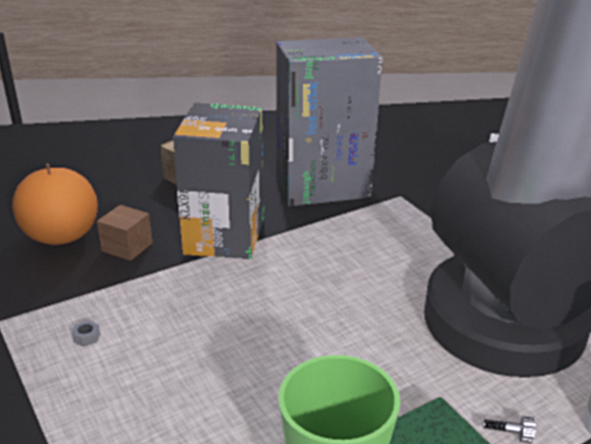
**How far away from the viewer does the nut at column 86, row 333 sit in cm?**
60.8 cm

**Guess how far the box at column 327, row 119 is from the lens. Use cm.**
74.3 cm

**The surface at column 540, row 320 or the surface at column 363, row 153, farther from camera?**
the surface at column 363, row 153

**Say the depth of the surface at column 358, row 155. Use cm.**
77.4 cm

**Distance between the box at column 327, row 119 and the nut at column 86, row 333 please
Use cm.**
31.8 cm

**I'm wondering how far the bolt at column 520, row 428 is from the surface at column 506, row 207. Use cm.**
16.1 cm

